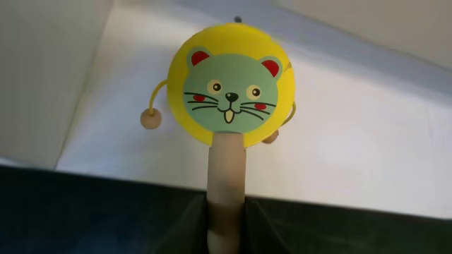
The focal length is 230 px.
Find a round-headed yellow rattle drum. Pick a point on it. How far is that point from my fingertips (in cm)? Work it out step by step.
Where the fingertips would meet: pixel (225, 200), depth ≈ 9.9 cm
Round-headed yellow rattle drum: pixel (229, 83), depth ≈ 8.2 cm
Forward = object depth − fingertip depth = 8.2 − 9.9 = -1.7 cm
Right of the fingertips ≈ 0.1 cm
Down from the fingertips ≈ -4.7 cm
Straight-line distance = √(forward² + right² + down²) = √((-1.7)² + 0.1² + (-4.7)²) = 5.0 cm
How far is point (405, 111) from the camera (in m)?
0.276
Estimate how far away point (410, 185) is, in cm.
24.3
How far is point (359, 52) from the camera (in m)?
0.277
